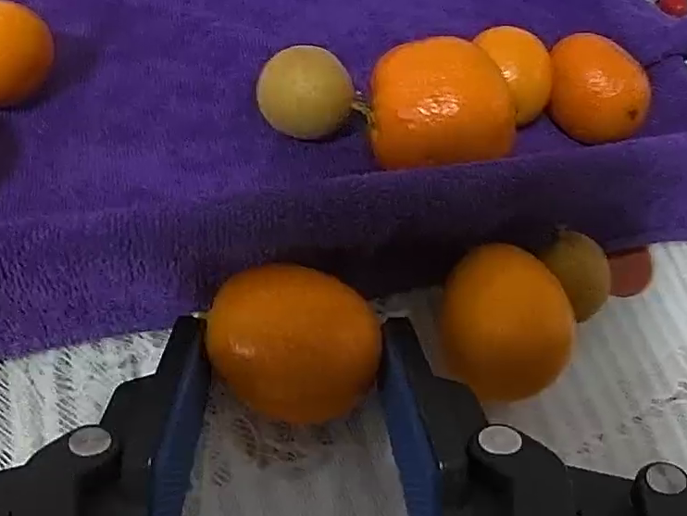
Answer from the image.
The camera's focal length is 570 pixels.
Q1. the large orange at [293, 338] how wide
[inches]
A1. 1.4 inches

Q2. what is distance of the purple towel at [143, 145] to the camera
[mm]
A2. 158 millimetres

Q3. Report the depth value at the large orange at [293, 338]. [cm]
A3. 10.3 centimetres

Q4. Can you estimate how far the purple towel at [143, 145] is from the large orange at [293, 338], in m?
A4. 0.080 metres

